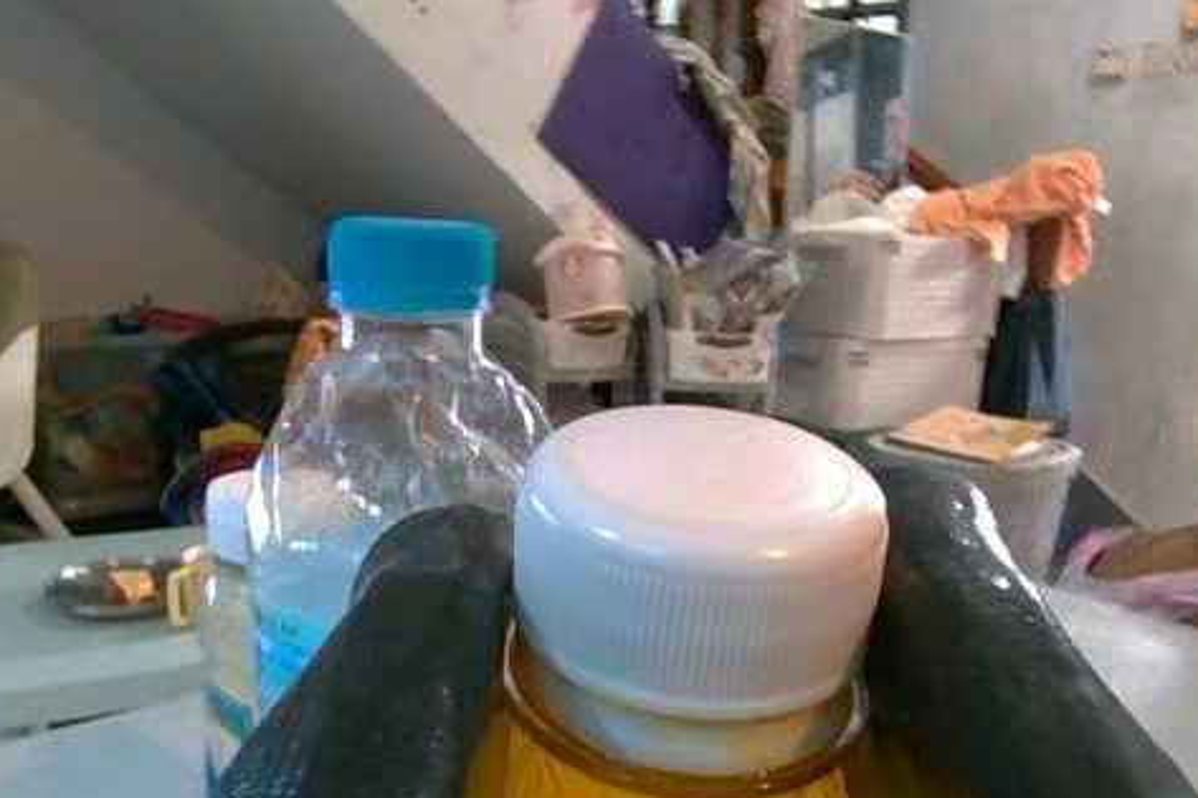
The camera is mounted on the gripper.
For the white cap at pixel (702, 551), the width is 26 millimetres.
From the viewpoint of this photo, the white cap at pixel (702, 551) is 67 millimetres away.
